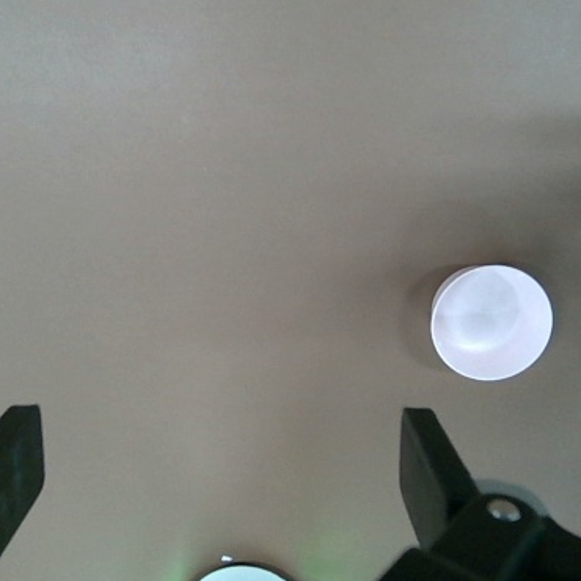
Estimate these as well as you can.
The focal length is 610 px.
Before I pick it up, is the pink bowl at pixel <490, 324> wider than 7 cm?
Yep
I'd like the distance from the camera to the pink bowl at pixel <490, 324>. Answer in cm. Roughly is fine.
64 cm
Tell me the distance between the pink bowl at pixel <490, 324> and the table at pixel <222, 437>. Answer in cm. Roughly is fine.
32 cm
